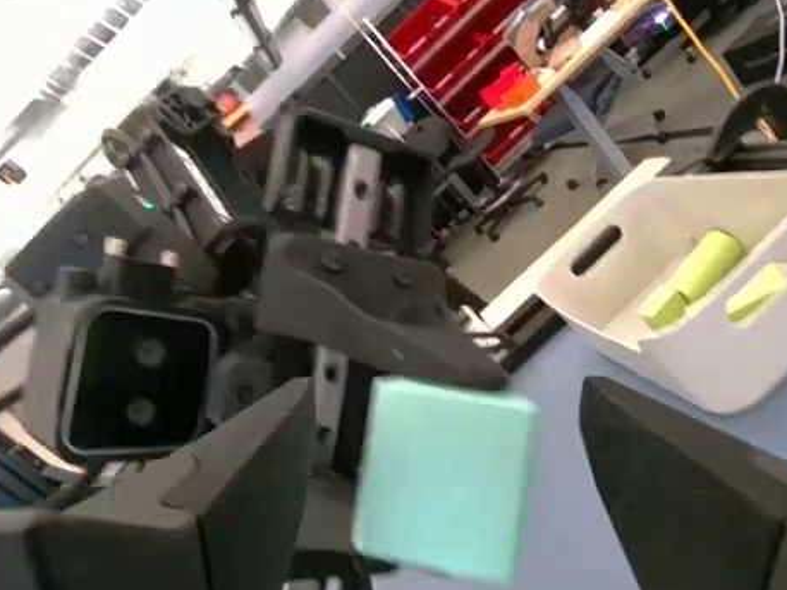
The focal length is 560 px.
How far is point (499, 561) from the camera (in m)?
0.095
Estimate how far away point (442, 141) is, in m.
3.582
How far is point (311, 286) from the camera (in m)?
0.153
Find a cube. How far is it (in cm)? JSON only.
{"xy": [440, 482], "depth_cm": 9.8}
